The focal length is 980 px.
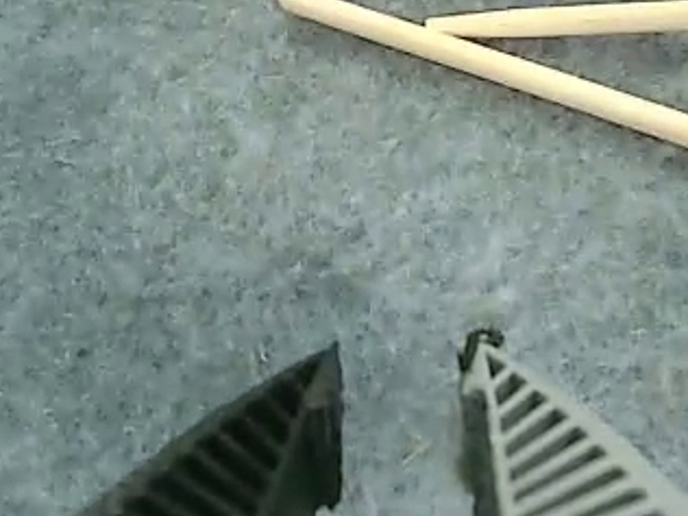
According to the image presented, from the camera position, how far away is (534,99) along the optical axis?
19.0 cm

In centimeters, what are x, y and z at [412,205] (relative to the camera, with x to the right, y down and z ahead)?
(1.3, -1.0, 19.0)

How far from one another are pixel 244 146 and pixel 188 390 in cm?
5.1

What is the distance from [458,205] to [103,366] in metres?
0.08

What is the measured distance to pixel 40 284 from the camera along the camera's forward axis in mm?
206

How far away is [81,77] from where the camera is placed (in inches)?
8.67

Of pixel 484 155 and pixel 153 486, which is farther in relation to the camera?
pixel 484 155

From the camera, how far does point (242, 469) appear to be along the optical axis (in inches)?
4.36

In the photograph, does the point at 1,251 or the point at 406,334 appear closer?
the point at 406,334

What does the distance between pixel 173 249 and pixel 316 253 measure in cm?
3.1

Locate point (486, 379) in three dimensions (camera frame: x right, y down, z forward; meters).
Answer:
(0.018, 0.015, 0.124)

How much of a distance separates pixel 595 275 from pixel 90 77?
0.389 ft

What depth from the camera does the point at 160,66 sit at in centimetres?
21.6

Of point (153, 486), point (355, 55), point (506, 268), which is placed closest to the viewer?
point (153, 486)

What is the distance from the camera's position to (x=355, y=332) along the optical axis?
0.608 ft

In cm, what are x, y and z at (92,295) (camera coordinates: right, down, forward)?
(-5.1, 0.7, 20.2)

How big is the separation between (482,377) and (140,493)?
45 mm

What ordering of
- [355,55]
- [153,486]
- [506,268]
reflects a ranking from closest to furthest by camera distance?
[153,486], [506,268], [355,55]

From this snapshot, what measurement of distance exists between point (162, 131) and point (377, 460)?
8.4 cm

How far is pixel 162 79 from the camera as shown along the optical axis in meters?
0.21

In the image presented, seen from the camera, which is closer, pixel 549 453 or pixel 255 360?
pixel 549 453

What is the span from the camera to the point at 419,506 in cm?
17.2

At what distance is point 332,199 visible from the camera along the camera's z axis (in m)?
0.20
